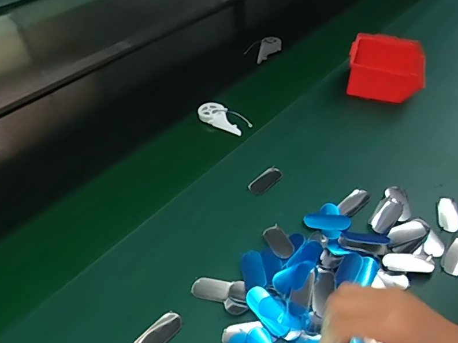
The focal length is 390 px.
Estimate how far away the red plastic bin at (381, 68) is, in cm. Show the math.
Opposite edges: (349, 68), (425, 68)
True size ≈ 14.0 cm
Apparent size = 425 − 349 = 76 px
Depth = focal length × true size ÷ apparent size = 390 × 14.0 ÷ 76 = 71.8 cm
